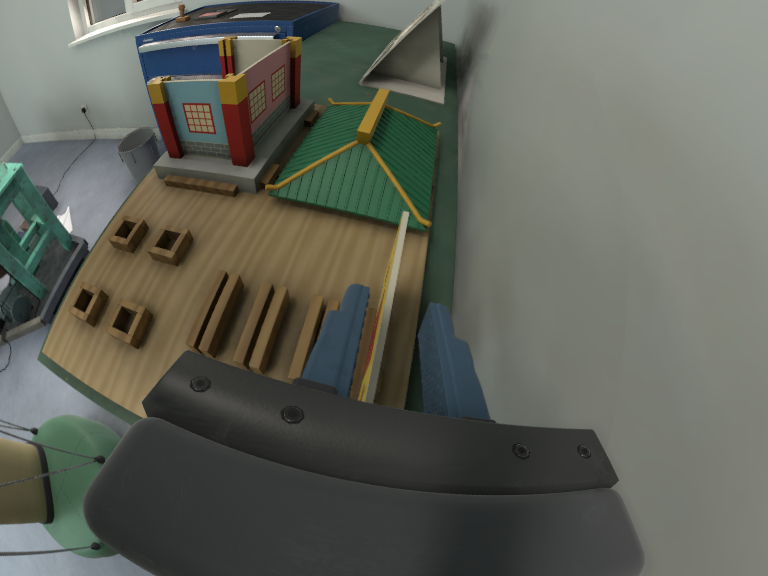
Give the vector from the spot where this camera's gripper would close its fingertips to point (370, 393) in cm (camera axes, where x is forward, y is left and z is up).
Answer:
(-0.2, 1.2, -4.2)

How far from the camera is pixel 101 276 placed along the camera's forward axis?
0.259 meters

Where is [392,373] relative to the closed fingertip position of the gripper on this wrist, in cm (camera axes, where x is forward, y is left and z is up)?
(12.1, -0.2, -6.6)

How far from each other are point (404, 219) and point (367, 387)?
0.386ft

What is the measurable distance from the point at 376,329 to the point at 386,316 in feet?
0.115

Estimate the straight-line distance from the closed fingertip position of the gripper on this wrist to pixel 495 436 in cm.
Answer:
9.5

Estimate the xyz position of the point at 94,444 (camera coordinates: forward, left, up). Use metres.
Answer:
(0.575, 0.915, -0.494)

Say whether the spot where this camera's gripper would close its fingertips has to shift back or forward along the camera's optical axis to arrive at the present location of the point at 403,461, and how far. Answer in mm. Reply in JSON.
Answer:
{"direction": "back", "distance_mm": 101}

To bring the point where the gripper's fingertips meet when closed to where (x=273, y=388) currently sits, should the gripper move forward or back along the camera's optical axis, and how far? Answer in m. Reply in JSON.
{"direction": "back", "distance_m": 0.092}

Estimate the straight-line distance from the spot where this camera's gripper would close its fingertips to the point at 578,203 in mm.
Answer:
130

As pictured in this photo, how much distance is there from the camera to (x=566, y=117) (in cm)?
17.8

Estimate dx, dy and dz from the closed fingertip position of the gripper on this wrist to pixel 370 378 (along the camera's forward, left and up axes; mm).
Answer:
(2, 12, -35)

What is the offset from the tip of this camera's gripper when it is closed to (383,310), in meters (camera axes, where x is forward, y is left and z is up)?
(0.025, 0.006, -0.001)

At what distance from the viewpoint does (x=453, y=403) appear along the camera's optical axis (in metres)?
0.088

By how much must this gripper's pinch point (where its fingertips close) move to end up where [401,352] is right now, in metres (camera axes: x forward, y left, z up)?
(0.133, -0.011, -0.049)

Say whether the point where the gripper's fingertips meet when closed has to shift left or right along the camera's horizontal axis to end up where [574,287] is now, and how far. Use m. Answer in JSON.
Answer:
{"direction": "right", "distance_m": 0.101}

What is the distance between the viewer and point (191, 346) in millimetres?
230

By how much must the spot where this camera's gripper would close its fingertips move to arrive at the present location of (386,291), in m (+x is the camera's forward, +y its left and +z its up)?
(0.038, 0.004, 0.009)

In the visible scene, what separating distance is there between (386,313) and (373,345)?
3.2 centimetres

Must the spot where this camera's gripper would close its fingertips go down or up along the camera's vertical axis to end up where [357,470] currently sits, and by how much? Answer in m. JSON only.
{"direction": "down", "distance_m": 0.021}
